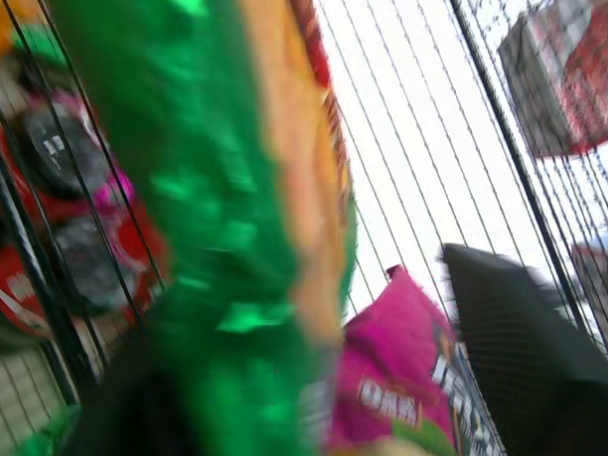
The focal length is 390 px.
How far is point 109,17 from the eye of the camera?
5.5 cm

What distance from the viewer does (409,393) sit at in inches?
5.76

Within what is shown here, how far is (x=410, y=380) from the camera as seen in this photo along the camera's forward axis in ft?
0.500

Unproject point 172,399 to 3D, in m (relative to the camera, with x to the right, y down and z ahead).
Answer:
(-0.021, 0.028, 0.062)

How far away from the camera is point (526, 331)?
0.067 metres

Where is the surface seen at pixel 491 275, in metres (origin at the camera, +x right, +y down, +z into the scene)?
(0.037, 0.010, 0.078)

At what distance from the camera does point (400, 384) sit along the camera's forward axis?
0.486 feet

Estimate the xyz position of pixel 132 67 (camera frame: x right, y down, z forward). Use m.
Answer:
(-0.025, -0.023, 0.056)

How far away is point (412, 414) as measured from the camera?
0.138 metres

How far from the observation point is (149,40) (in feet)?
0.181

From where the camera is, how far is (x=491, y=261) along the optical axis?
83mm

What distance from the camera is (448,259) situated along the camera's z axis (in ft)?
0.314
